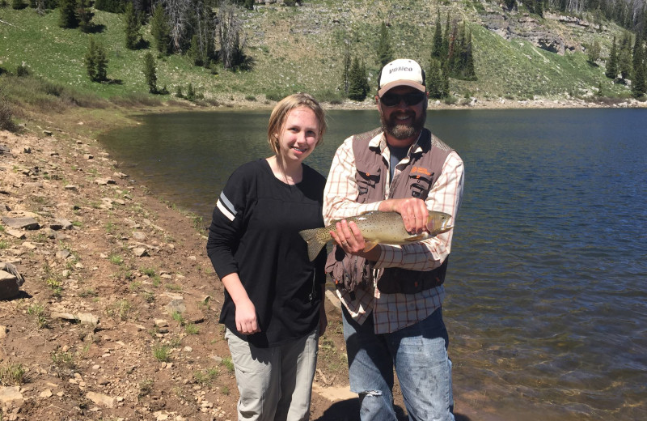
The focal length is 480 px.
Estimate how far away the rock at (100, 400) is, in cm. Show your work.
Edges: (85, 396), (114, 402)
Real size: about 28.7 cm
Apparent size = sqrt((114 - 85)^2 + (402 - 396)^2) = 30 px
Distance = focal length * real size / apparent size = 480 * 28.7 / 30 = 459.2 cm
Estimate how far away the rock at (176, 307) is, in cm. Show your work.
Edges: (164, 306), (185, 306)
Real size: about 32.0 cm
Apparent size = 185 - 164 = 21 px
Distance = focal length * real size / apparent size = 480 * 32.0 / 21 = 731.4 cm
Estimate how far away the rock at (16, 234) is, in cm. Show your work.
Edges: (5, 231), (25, 236)
Real size: about 34.9 cm
Apparent size = sqrt((25 - 5)^2 + (236 - 231)^2) = 21 px
Distance = focal length * real size / apparent size = 480 * 34.9 / 21 = 797.7 cm
